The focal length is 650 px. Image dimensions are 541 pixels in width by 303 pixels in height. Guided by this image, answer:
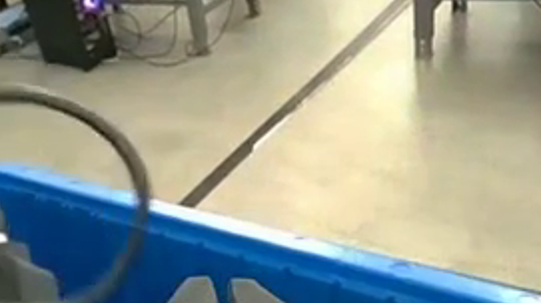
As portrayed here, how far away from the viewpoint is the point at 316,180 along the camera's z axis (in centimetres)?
247.4

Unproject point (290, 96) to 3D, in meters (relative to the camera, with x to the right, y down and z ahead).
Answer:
(0.080, -0.250, 3.090)

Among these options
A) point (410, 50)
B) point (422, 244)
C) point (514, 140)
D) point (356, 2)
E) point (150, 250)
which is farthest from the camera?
point (356, 2)

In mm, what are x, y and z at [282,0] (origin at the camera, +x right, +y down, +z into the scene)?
(58, -947, 4249)

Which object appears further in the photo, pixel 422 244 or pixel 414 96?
pixel 414 96

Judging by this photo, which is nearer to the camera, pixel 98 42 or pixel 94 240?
pixel 94 240

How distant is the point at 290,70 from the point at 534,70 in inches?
42.40

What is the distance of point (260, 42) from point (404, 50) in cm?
79.1

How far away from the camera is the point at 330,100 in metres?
3.007

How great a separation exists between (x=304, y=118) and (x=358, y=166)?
1.528 feet

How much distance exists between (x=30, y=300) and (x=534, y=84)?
2.882 m

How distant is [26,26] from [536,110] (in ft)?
10.304

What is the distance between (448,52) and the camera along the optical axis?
3.278 meters

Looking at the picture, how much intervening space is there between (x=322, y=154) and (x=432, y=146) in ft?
1.338

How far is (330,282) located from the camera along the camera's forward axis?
1.264 feet

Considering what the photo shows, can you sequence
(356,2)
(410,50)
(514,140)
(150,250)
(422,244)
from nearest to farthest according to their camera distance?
(150,250) → (422,244) → (514,140) → (410,50) → (356,2)

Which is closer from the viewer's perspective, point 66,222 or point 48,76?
point 66,222

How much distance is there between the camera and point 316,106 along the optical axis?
9.791ft

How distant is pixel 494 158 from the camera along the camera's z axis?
2.463m

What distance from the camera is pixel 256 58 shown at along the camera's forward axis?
3.521 meters

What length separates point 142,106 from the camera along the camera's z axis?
3.212m

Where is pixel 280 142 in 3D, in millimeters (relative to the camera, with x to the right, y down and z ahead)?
(31, -35, 2741)

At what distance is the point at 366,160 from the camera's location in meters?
2.562
